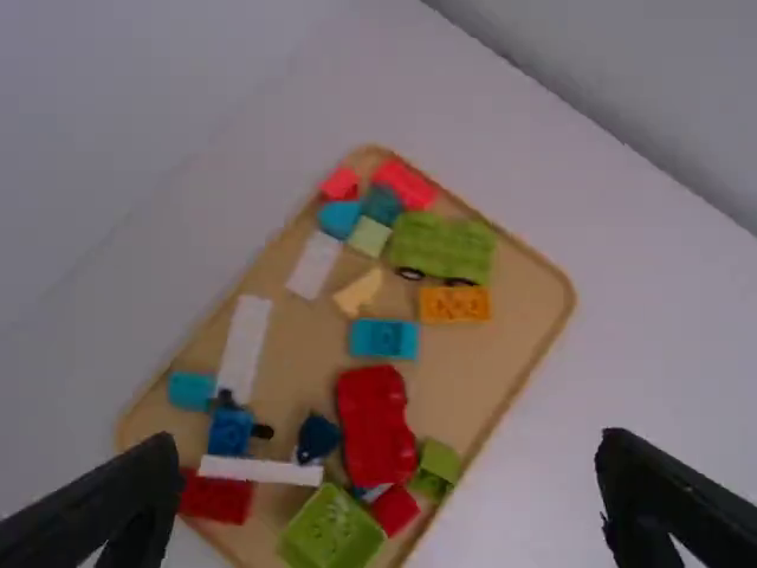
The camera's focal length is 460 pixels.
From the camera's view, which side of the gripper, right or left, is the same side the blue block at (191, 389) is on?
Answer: Left
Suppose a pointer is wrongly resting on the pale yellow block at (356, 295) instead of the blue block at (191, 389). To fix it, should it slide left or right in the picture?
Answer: Left
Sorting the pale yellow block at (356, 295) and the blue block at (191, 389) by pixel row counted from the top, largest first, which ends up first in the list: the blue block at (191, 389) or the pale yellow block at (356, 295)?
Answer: The blue block
